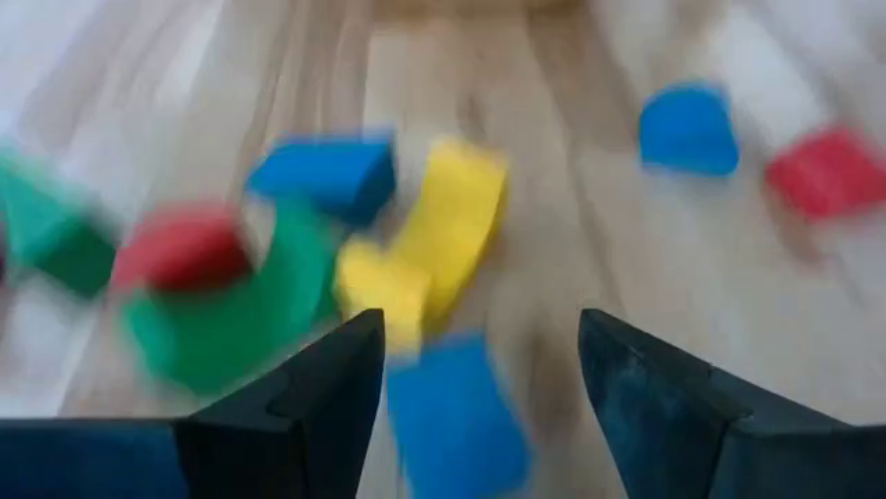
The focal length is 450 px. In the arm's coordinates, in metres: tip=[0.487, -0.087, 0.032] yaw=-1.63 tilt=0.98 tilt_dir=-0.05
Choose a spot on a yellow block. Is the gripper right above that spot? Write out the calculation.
Yellow block: pixel (431, 250)
Where the gripper would land: (484, 359)
Offset right in the picture ≈ -0.015 m
Offset up in the picture ≈ 0.038 m
Picture right, in the arm's axes = (cos(yaw), sin(yaw)) = (cos(-1.63), sin(-1.63)) = (-0.059, -0.998)
Picture up, in the arm's axes = (-sin(yaw), cos(yaw)) = (0.998, -0.059)
Move = offset right · picture right + offset up · picture up = -0.015 · (-0.059, -0.998) + 0.038 · (0.998, -0.059) = (0.039, 0.013) m
New position = tip + move = (0.487, -0.087) + (0.039, 0.013) = (0.526, -0.074) m
Length of the move = √(0.039² + 0.013²) = 0.041 m
Lined up (within 0.02 m)? 0.041 ≥ 0.02, so no
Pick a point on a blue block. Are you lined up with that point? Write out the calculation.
Blue block: pixel (450, 415)
Where the gripper would land: (484, 359)
Offset right in the picture ≈ -0.009 m
Offset up in the picture ≈ -0.015 m
Picture right, in the arm's axes = (cos(yaw), sin(yaw)) = (cos(-1.63), sin(-1.63)) = (-0.059, -0.998)
Picture up, in the arm's axes = (-sin(yaw), cos(yaw)) = (0.998, -0.059)
Move = offset right · picture right + offset up · picture up = -0.009 · (-0.059, -0.998) + (-0.015) · (0.998, -0.059) = (-0.014, 0.010) m
New position = tip + move = (0.487, -0.087) + (-0.014, 0.010) = (0.473, -0.077) m
Length of the move = √((-0.014)² + 0.010²) = 0.017 m
Lined up (within 0.02 m)? 0.017 < 0.02, so yes
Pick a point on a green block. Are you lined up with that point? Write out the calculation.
Green block: pixel (237, 312)
Where the gripper would land: (484, 359)
Offset right in the picture ≈ -0.075 m
Offset up in the picture ≈ 0.019 m
Picture right, in the arm's axes = (cos(yaw), sin(yaw)) = (cos(-1.63), sin(-1.63)) = (-0.059, -0.998)
Picture up, in the arm's axes = (-sin(yaw), cos(yaw)) = (0.998, -0.059)
Move = offset right · picture right + offset up · picture up = -0.075 · (-0.059, -0.998) + 0.019 · (0.998, -0.059) = (0.023, 0.074) m
New position = tip + move = (0.487, -0.087) + (0.023, 0.074) = (0.510, -0.013) m
Length of the move = √(0.023² + 0.074²) = 0.077 m
Lined up (within 0.02 m)? 0.077 ≥ 0.02, so no
